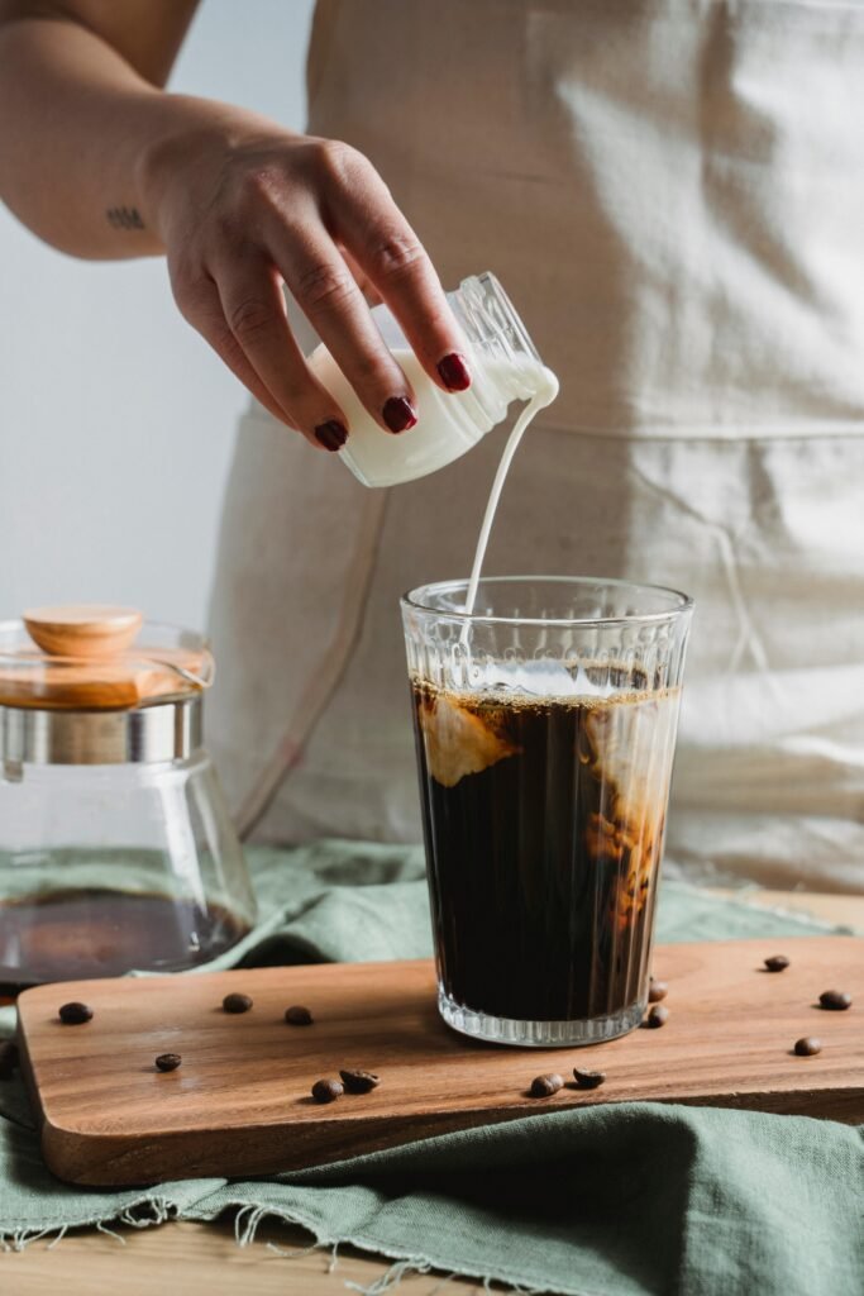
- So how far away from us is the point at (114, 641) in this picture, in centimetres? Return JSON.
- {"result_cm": 89.1}
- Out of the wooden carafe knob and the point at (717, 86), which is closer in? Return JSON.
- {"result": "wooden carafe knob"}
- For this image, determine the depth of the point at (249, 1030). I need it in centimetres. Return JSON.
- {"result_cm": 81.6}
